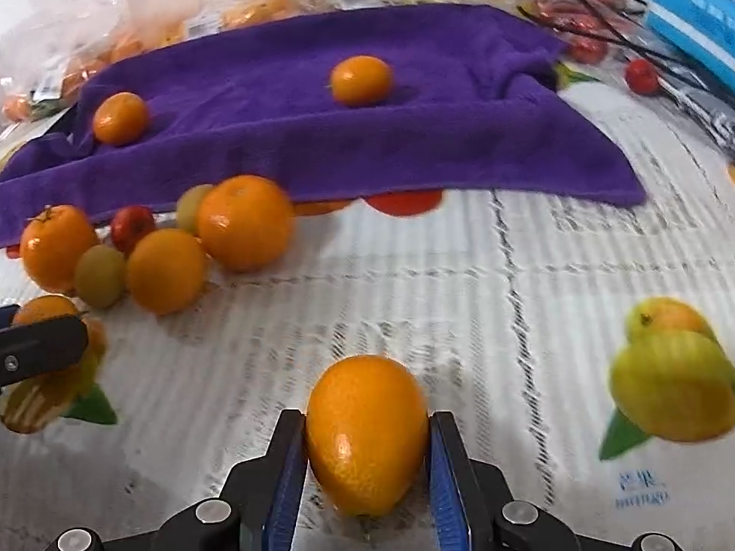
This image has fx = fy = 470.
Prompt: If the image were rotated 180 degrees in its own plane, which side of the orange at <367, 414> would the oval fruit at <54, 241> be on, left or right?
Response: Right

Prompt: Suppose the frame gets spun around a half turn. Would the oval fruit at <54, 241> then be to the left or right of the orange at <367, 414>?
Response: Right

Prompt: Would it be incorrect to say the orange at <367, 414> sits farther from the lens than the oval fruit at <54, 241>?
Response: Yes

